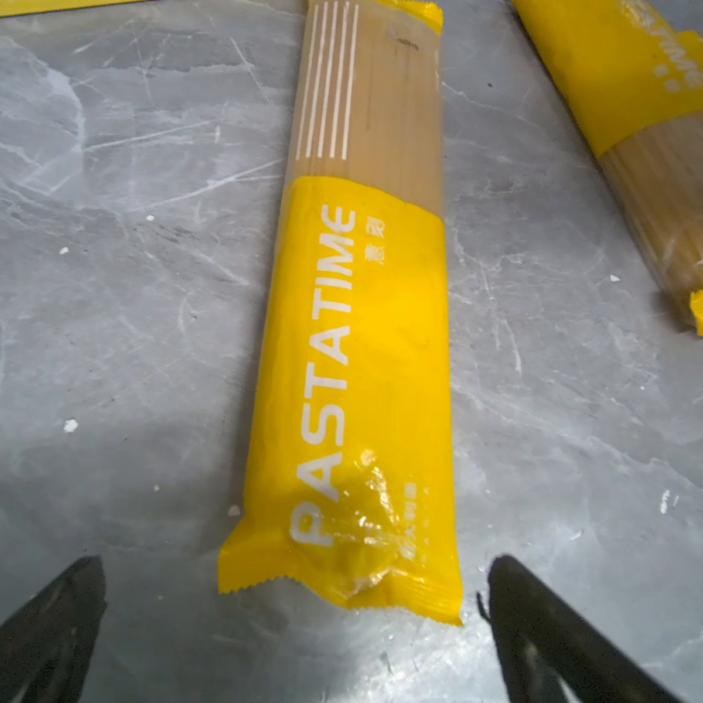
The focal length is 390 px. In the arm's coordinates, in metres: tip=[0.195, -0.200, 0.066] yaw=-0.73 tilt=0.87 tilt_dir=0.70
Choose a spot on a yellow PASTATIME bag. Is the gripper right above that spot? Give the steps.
Yellow PASTATIME bag: at (347, 523)
Going straight down, the gripper lands at: (275, 569)
Error right in the image ≈ 0.023 m
Error up in the image ≈ 0.013 m
Image right, in the arm's axes = (cos(yaw), sin(yaw)) = (cos(-0.73), sin(-0.73)) = (0.745, -0.667)
Image up, in the arm's axes = (-sin(yaw), cos(yaw)) = (0.667, 0.745)
Move = error right × image right + error up × image up = 0.023 × (0.745, -0.667) + 0.013 × (0.667, 0.745) = (0.026, -0.006) m
Target = tip + move = (0.195, -0.200) + (0.026, -0.006) = (0.221, -0.206) m
Distance to move = √(0.026² + (-0.006)²) = 0.027 m
Lined up (within 0.02 m)? 0.027 ≥ 0.02, so no
